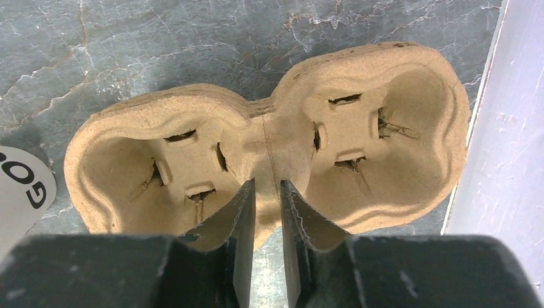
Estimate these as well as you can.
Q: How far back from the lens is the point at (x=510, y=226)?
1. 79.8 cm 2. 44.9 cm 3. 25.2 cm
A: 3. 25.2 cm
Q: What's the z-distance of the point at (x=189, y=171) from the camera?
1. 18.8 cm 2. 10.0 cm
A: 1. 18.8 cm
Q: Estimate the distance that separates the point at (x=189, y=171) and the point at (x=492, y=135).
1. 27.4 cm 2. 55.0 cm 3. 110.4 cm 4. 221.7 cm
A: 1. 27.4 cm
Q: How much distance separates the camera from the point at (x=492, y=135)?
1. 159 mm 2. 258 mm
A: 2. 258 mm
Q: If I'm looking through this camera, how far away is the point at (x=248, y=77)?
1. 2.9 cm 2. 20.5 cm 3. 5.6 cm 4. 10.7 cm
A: 2. 20.5 cm
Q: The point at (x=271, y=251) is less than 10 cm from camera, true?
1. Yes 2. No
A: 2. No
